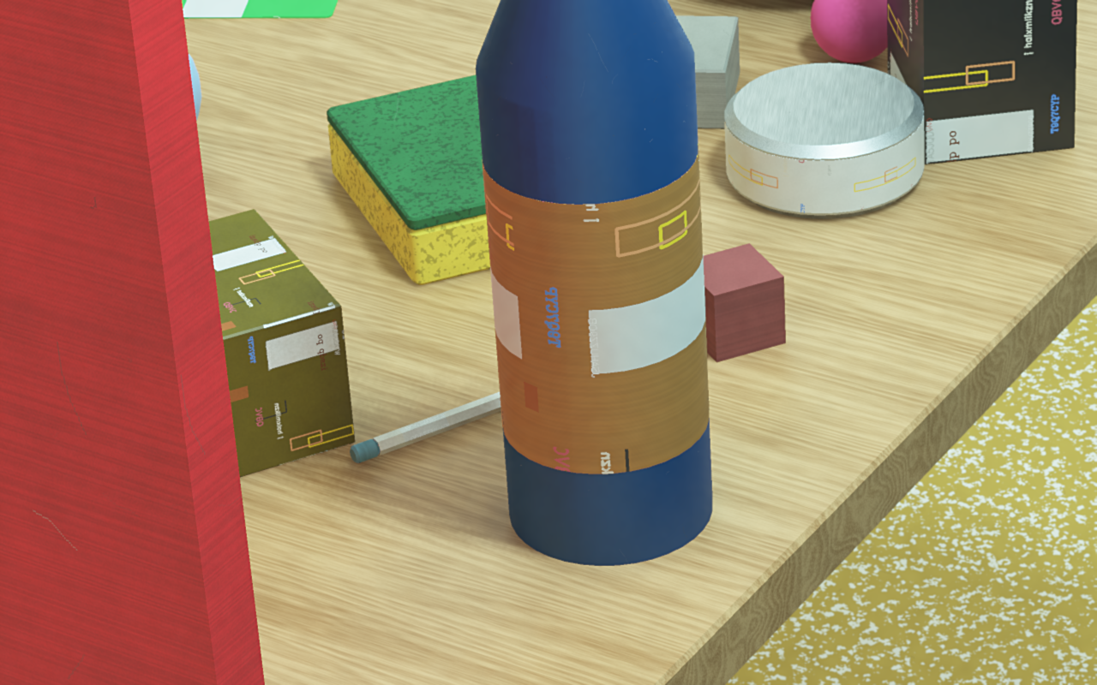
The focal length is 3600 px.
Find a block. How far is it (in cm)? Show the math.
Pixel: (742, 303)
Edges: (742, 245), (747, 354)
Apparent size = sqrt((747 - 742)^2 + (354 - 245)^2) = 109 px
Actual size ≈ 4.5 cm
Distance = focal length * actual size / apparent size = 3600 * 4.5 / 109 = 148.6 cm
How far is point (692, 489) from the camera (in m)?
1.308
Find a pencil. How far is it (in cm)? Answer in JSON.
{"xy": [425, 428], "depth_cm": 138.5}
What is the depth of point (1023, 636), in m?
2.305
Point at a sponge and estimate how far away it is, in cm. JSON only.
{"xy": [417, 175], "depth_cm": 150.6}
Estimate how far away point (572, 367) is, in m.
1.266
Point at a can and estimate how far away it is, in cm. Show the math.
Pixel: (824, 140)
Edges: (725, 141), (923, 141)
Apparent size = 923 - 725 = 198 px
Actual size ≈ 8.4 cm
Distance = focal length * actual size / apparent size = 3600 * 8.4 / 198 = 152.7 cm
